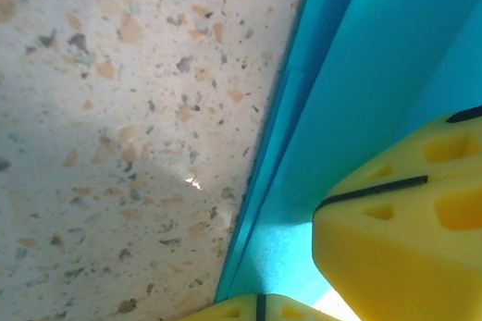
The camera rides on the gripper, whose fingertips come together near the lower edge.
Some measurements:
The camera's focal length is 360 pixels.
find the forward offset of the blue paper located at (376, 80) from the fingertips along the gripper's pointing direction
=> It's 0.020 m.
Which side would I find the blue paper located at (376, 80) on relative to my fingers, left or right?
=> Going by the photo, right.
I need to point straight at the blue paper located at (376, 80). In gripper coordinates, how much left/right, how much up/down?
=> Move 0.027 m to the right and 0.055 m up.
